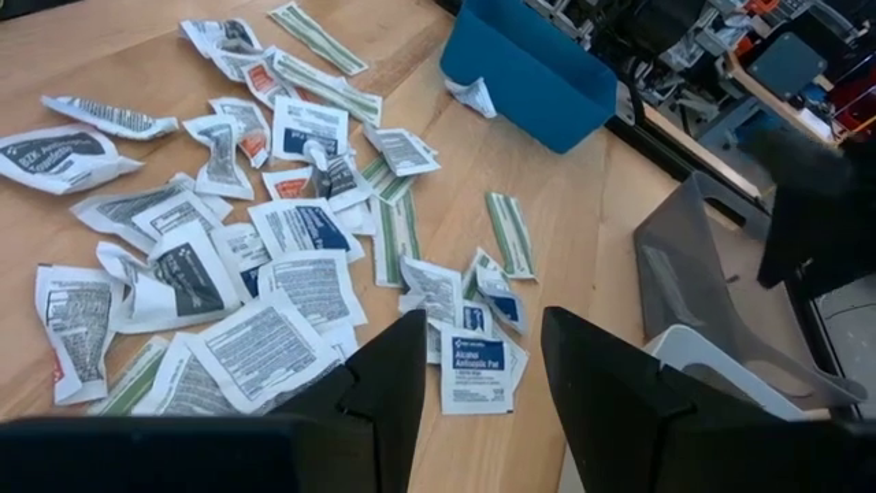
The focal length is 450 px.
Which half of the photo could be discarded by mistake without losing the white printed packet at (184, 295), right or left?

Right.

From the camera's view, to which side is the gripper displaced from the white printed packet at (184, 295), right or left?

Right.

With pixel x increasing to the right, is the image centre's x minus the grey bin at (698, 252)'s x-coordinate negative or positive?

Negative.

